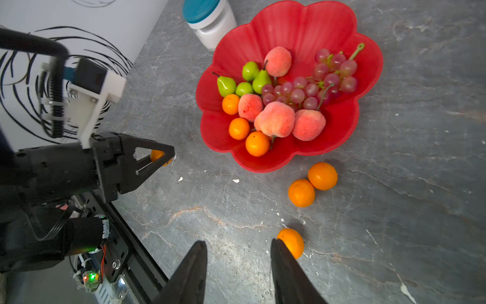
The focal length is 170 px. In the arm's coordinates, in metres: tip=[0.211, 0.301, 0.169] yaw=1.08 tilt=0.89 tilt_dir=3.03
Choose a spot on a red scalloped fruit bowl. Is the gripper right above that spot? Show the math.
Red scalloped fruit bowl: pixel (289, 26)
Where the gripper would land: (282, 229)
Offset right in the picture ~ 0.041 m
Offset up in the picture ~ 0.284 m
Picture right, in the arm's axes = (cos(yaw), sin(yaw)) = (cos(1.08), sin(1.08)) = (0.471, 0.882)
Picture up, in the arm's axes = (-sin(yaw), cos(yaw)) = (-0.882, 0.471)
Move = offset right * picture right + offset up * picture up = 0.041 * (0.471, 0.882) + 0.284 * (-0.882, 0.471) = (-0.231, 0.170) m
Goal = tip + move = (0.211, 0.301) + (-0.231, 0.170) = (-0.020, 0.471) m
Length of the move = sqrt((-0.231)**2 + 0.170**2) = 0.287 m
Lined up (within 0.02 m)? 0.287 >= 0.02, so no
